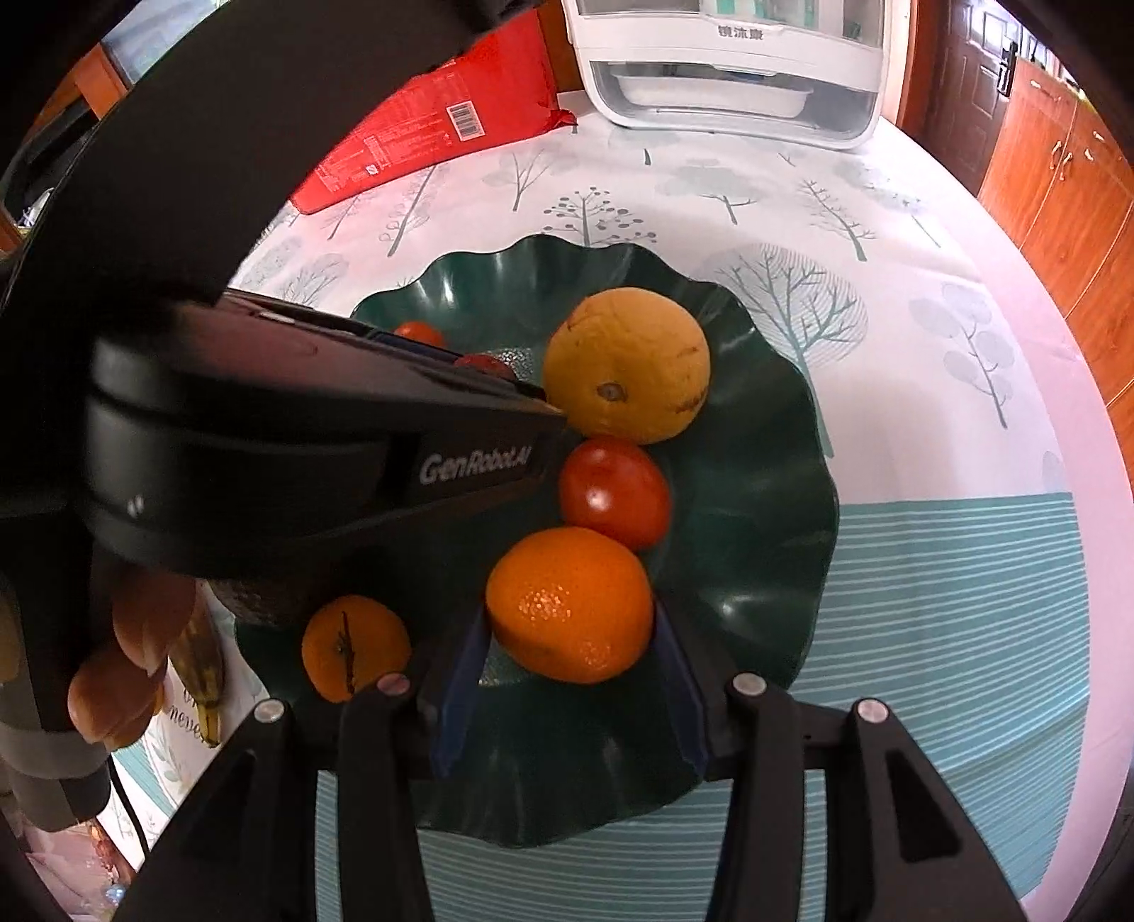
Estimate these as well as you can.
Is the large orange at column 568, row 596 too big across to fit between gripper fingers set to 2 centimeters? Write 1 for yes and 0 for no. 1
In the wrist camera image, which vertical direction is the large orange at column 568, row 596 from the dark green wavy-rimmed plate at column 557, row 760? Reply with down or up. up
